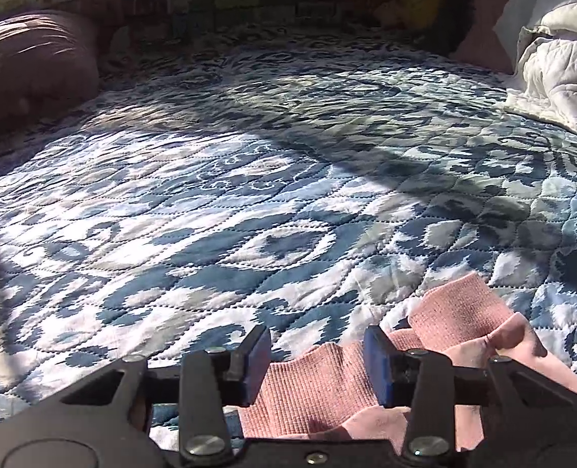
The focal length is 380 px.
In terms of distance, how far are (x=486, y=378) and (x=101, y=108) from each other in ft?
2.909

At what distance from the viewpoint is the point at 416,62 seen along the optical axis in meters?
0.991

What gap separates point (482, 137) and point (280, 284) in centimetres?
41.7

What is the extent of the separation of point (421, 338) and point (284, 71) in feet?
2.760

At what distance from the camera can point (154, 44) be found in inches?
50.01

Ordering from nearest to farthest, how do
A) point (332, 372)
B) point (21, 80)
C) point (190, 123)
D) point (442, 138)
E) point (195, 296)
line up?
point (332, 372) → point (195, 296) → point (442, 138) → point (190, 123) → point (21, 80)

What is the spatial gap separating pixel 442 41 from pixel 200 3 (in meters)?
0.918

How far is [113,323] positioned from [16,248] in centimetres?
19.8

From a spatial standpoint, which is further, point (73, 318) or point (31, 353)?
point (73, 318)

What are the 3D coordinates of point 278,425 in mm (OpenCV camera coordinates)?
(-6, 90, 163)

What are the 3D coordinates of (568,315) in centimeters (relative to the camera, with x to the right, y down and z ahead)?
(20.7, 6.0, 22.2)

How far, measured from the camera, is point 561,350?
19.8cm

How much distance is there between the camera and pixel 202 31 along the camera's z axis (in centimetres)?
131.5

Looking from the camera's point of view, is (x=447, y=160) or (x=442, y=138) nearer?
(x=447, y=160)

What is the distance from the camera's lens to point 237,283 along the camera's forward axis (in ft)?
0.898

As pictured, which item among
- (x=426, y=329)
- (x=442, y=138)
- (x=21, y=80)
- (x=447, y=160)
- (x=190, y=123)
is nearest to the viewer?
(x=426, y=329)

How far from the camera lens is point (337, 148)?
469 millimetres

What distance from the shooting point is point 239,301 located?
260 mm

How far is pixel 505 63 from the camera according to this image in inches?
35.96

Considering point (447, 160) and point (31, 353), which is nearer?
point (31, 353)

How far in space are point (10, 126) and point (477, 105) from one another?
1.065m

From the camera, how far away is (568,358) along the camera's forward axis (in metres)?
0.193

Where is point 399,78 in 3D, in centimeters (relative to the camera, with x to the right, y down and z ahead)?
(25.5, -37.2, 82.0)
